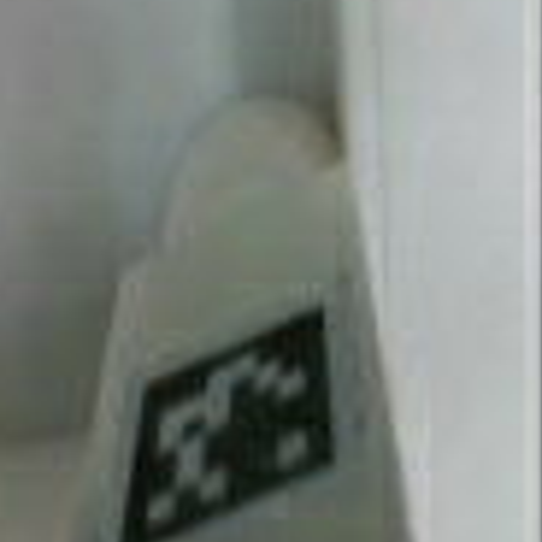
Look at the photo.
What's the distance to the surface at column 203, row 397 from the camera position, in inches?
3.9 inches.
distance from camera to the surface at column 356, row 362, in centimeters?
Its depth is about 9.6 centimeters.
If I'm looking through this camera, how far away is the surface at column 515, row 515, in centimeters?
13.3 centimeters, roughly.
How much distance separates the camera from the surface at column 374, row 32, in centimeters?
Somewhere near 11.9 centimeters.
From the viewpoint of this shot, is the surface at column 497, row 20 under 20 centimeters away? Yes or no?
yes
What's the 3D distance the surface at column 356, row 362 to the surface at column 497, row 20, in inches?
Estimated: 1.5 inches.
